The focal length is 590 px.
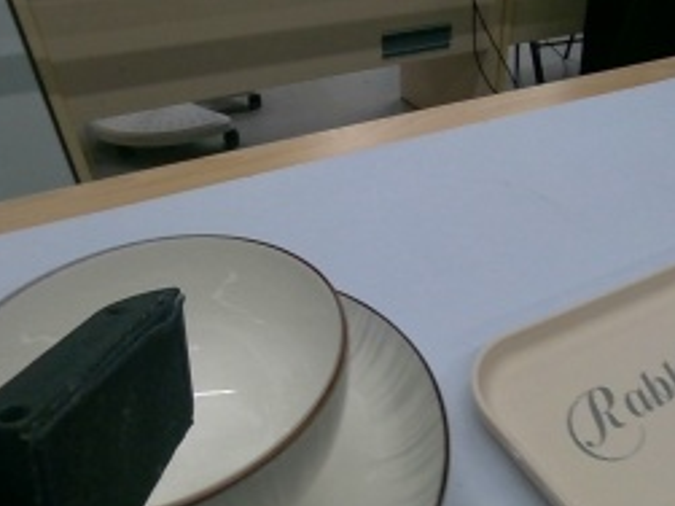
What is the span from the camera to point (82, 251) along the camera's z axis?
0.350 meters

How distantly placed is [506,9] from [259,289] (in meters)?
1.555

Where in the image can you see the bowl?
(221, 345)

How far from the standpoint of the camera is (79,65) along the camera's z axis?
48.70 inches

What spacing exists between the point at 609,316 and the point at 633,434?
0.069 m

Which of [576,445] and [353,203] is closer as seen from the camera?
[576,445]

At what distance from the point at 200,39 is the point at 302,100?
93.2 centimetres

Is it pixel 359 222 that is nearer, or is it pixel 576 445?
pixel 576 445

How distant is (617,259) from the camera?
12.19 inches

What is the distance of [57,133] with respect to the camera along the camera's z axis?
1280 millimetres

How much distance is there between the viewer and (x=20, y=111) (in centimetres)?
122.6

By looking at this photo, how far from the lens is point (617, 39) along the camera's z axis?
1401 mm

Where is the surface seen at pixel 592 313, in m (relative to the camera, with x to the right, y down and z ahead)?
(0.120, 0.028, 0.264)

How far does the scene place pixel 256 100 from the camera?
2.111 m

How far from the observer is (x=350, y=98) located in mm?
2212

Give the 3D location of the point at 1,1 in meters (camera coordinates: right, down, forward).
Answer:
(-0.603, -0.453, 1.123)

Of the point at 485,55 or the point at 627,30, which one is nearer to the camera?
the point at 627,30

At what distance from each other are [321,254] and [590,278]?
0.482 feet
